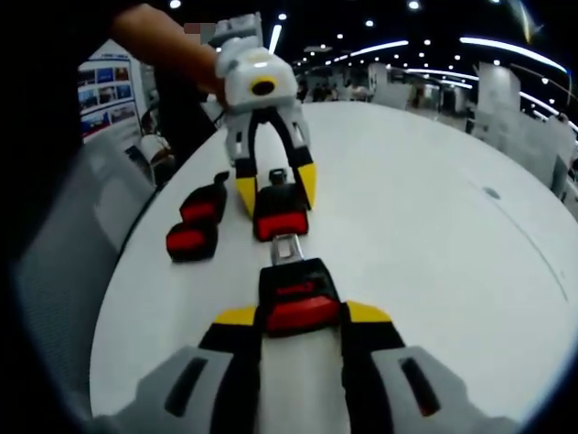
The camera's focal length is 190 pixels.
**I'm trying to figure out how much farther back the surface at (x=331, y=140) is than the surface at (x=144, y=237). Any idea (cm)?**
20.9 centimeters

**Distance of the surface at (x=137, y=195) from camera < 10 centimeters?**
no

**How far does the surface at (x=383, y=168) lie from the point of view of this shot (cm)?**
28.7 centimeters

